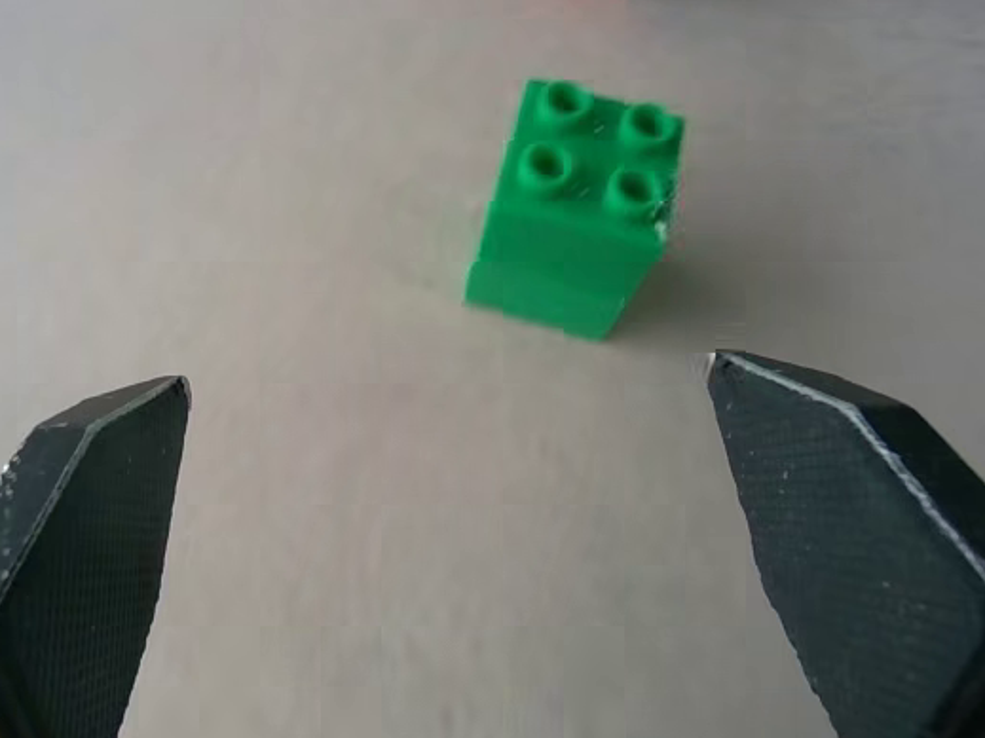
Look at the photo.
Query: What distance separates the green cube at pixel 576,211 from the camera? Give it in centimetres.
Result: 13 centimetres from the camera.
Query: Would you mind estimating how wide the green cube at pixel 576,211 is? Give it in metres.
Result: 0.03 metres
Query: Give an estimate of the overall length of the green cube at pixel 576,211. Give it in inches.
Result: It measures roughly 2 inches.
